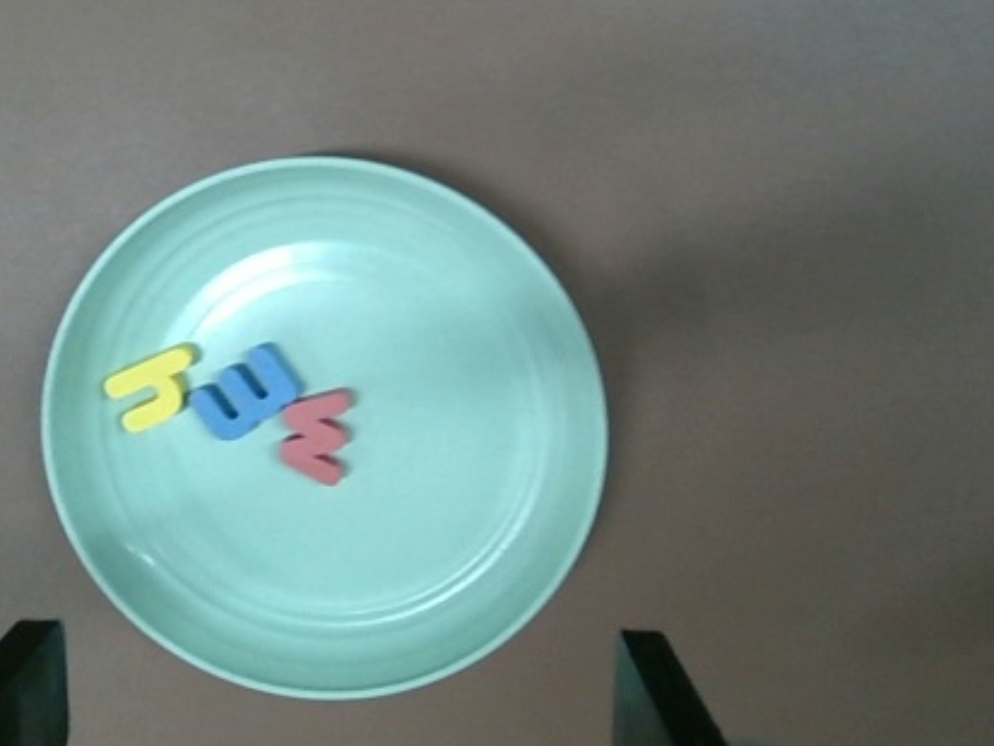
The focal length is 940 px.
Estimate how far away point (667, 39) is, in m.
0.323
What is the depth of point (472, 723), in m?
0.374
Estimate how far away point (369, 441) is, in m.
0.350
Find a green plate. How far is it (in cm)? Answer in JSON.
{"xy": [364, 588], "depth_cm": 35.9}
